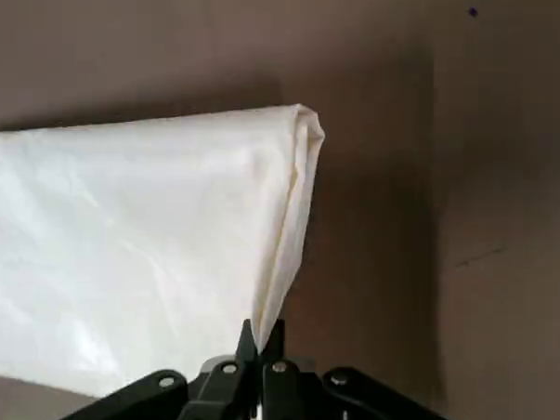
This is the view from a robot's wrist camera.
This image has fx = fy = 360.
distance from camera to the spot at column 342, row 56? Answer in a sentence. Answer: Its depth is about 16 centimetres.
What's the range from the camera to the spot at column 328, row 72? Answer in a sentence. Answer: The depth is 16 centimetres.
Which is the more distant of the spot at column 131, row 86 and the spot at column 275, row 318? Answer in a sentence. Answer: The spot at column 131, row 86 lies farther out.
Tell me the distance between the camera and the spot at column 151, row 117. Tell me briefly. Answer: 21 centimetres.
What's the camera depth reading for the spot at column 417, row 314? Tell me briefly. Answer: Somewhere near 20 centimetres.
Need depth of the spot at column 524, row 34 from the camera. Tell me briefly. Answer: 14 centimetres.
